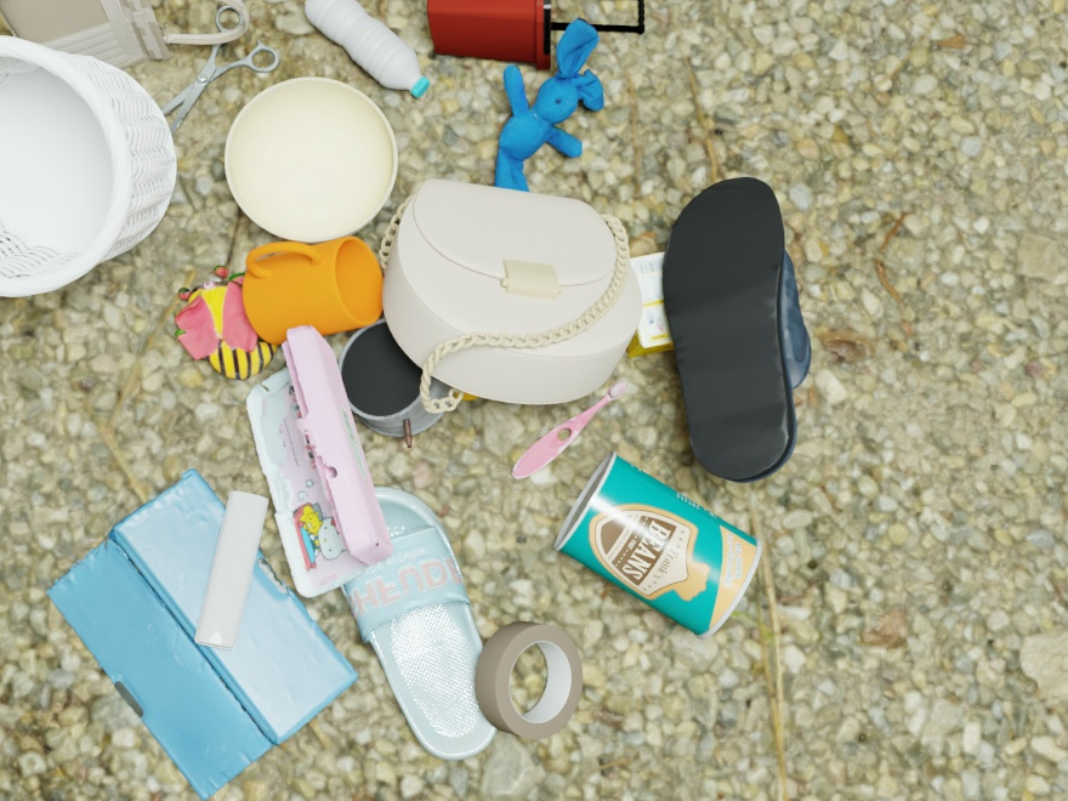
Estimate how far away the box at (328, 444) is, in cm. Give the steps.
Edge pixels: (290, 328), (362, 571)
True span across the line of sight ~ 21.0 cm
Span in the image = sqrt((362 - 290)**2 + (571 - 328)**2) = 253 px
Focal length ~ 1110 px
Distance = focal length * true span / span in the image = 1110 * 21.0 / 253 = 92.1 cm
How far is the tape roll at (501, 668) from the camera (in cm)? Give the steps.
Edge pixels: (528, 622), (528, 739)
True span across the line of sight ~ 9.9 cm
Span in the image = 739 - 622 = 117 px
Distance = focal length * true span / span in the image = 1110 * 9.9 / 117 = 93.9 cm
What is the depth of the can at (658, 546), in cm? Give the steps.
Edge pixels: (578, 497), (742, 597)
True span across the line of sight ~ 16.4 cm
Span in the image = sqrt((742 - 578)**2 + (597 - 497)**2) = 192 px
Distance = focal length * true span / span in the image = 1110 * 16.4 / 192 = 94.8 cm
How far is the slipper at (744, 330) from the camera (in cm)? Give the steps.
Edge pixels: (711, 185), (765, 476)
True span across the line of sight ~ 25.0 cm
Span in the image = sqrt((765 - 711)**2 + (476 - 185)**2) = 296 px
Distance = focal length * true span / span in the image = 1110 * 25.0 / 296 = 93.8 cm
